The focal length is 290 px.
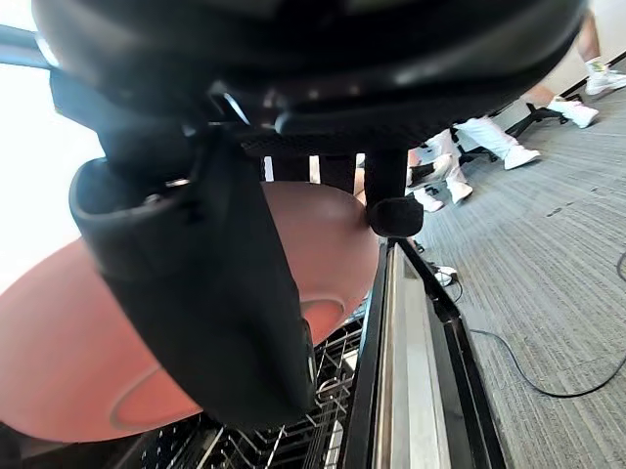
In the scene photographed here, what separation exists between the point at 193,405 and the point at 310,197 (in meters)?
0.107

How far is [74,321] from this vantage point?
0.254 ft

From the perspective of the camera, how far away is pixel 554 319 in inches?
33.98

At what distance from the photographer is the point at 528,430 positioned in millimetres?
669

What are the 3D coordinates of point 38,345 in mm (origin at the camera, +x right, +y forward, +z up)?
(-73, 77, -28)

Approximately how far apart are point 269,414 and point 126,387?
0.055 metres

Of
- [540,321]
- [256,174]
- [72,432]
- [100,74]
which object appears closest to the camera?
[100,74]

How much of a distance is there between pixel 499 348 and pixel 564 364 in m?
0.191

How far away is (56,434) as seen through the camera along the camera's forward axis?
9.4 cm

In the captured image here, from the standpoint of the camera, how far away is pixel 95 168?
0.050m

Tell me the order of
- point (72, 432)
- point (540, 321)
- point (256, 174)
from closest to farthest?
point (256, 174)
point (72, 432)
point (540, 321)

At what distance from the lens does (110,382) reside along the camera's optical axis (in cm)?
9.0

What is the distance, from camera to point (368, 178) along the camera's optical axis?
119mm

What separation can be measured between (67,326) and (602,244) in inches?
53.76

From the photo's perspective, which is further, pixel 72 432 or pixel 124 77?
pixel 72 432

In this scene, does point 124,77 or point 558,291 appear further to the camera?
point 558,291

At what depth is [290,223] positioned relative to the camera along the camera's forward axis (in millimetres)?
103

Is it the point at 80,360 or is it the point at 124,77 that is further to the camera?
the point at 80,360

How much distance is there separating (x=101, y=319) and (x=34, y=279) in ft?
0.062

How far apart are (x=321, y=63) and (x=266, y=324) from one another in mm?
48

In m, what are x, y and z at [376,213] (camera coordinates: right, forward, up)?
(0.024, 0.118, 0.010)

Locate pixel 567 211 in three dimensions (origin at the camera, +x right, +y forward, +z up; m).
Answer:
(1.091, 1.271, 0.119)

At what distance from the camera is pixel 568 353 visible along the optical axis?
750mm
